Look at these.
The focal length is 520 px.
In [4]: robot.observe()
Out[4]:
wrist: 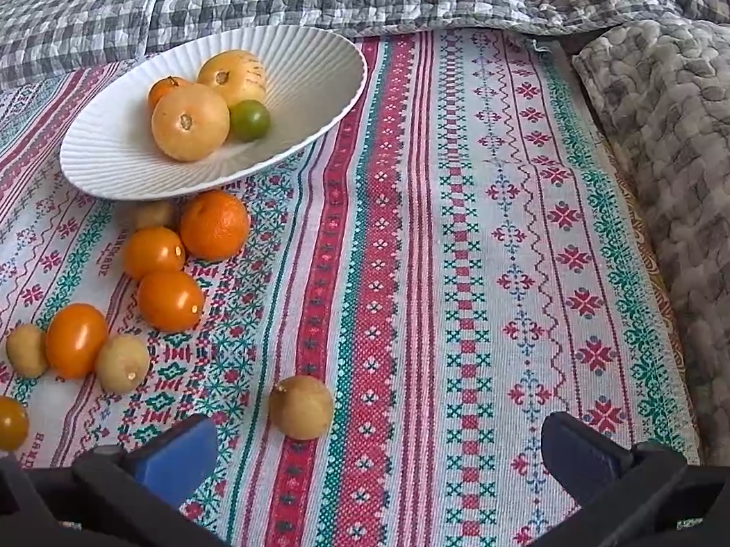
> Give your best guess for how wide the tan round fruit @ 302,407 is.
26 millimeters.
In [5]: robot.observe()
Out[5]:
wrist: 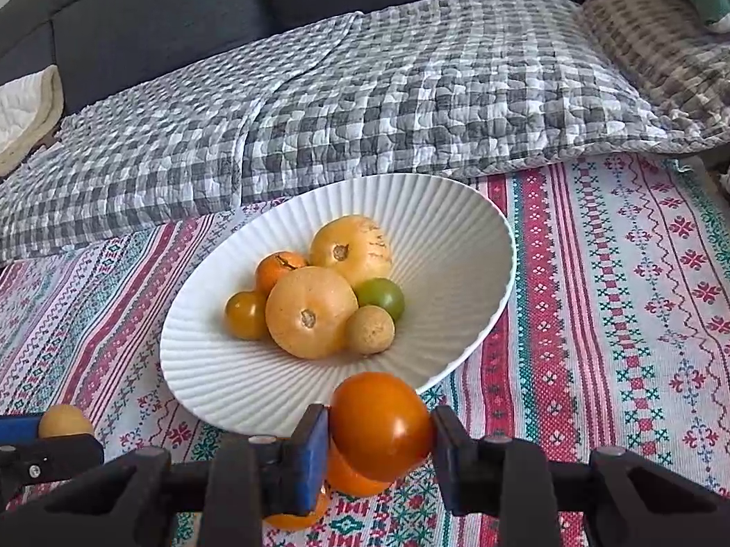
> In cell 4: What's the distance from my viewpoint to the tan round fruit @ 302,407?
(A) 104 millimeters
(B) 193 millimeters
B
